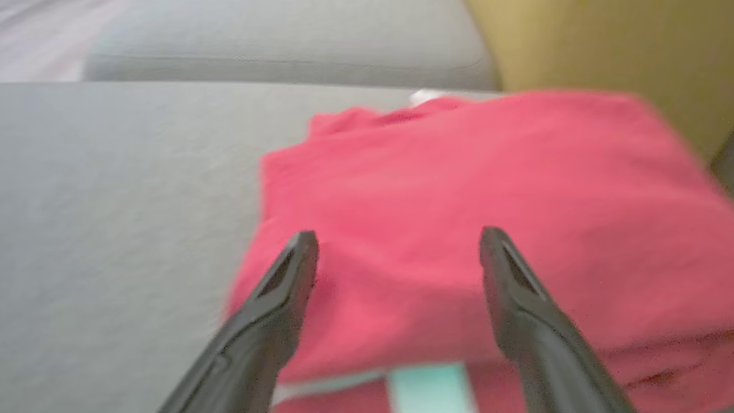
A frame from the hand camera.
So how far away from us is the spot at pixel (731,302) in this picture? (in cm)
12.9 cm
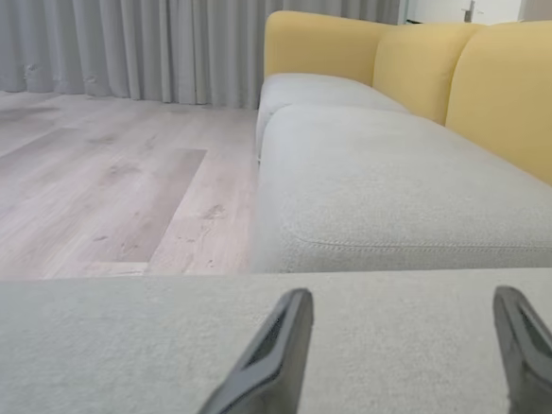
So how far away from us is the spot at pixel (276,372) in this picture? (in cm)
8.0 cm
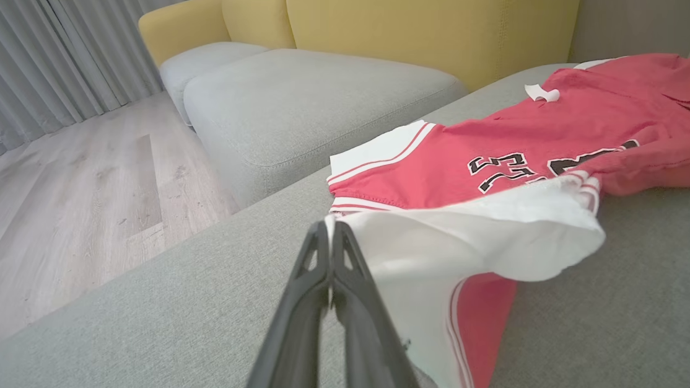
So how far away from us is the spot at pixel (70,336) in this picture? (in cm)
25.6 cm
